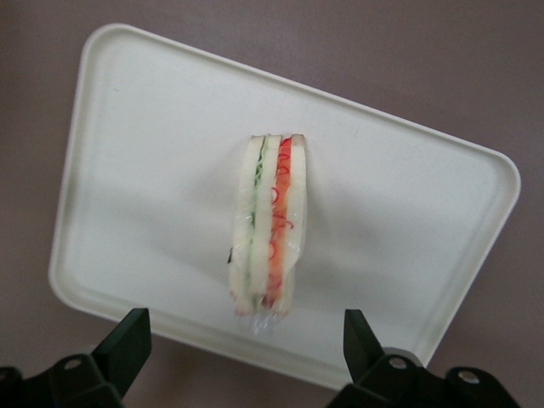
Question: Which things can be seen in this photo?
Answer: Wrapped sandwich, white tray, black gripper fingers, brownish surface

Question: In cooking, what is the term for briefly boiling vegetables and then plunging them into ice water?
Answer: Blanching

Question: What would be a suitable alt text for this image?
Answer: A wrapped sandwich with layered fillings lies on a white rectangular tray below a robot gripper.

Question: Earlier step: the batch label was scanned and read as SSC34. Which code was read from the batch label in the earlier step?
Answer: The batch label was read as SSC34.

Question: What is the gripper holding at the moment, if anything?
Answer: Nothing

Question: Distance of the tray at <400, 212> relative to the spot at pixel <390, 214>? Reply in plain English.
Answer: Roughly 0.9cm in a straight line.

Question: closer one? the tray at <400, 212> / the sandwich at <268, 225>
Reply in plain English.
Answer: Pretty sure it's the sandwich.

